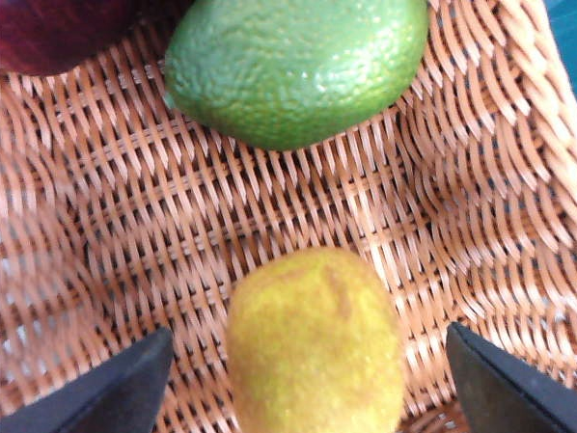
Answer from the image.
In the wrist camera image, what side-to-side and up-down translation aligns the tool tip with the brown wicker basket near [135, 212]?
left 0.069 m; up 0.019 m
For the fingertips to meet the green fruit near [279, 74], what sideways, vertical and forward/back shift is required?
left 0.010 m; up 0.069 m; forward 0.023 m
How deep is the dark purple fruit near [45, 36] relative to the fingertips, in the gripper's pointing direction?
approximately 0.036 m
